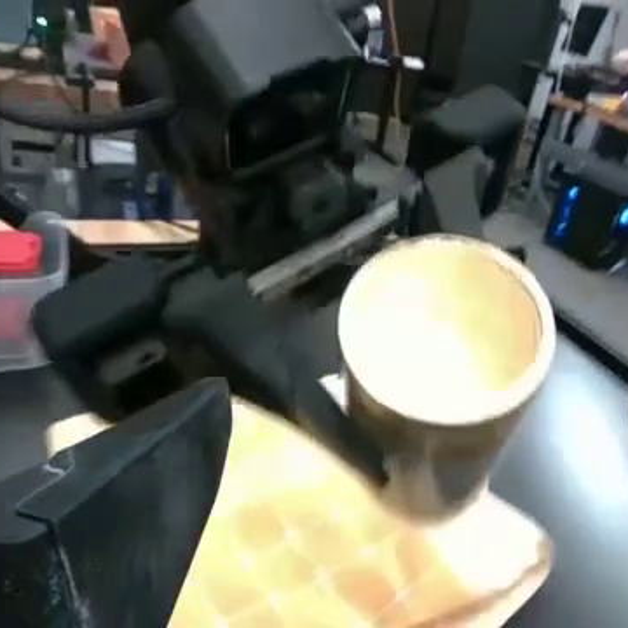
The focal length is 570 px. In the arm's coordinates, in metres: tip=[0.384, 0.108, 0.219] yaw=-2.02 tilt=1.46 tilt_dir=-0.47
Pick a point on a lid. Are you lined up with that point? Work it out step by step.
Lid: at (2, 253)
Going straight down, the gripper lands: below the image
Offset right in the image ≈ -0.288 m
Offset up in the image ≈ 0.309 m
Image right, in the arm's axes = (cos(yaw), sin(yaw)) = (cos(-2.02), sin(-2.02)) = (-0.434, -0.901)
Image up, in the arm's axes = (-sin(yaw), cos(yaw)) = (0.901, -0.434)
Move = offset right * image right + offset up * image up = -0.288 * (-0.434, -0.901) + 0.309 * (0.901, -0.434) = (0.403, 0.125) m
New position = tip + move = (0.384, 0.108) + (0.403, 0.125) = (0.787, 0.233) m
Length of the move = sqrt(0.403^2 + 0.125^2) = 0.422 m
Lined up (within 0.02 m)? 0.422 >= 0.02, so no
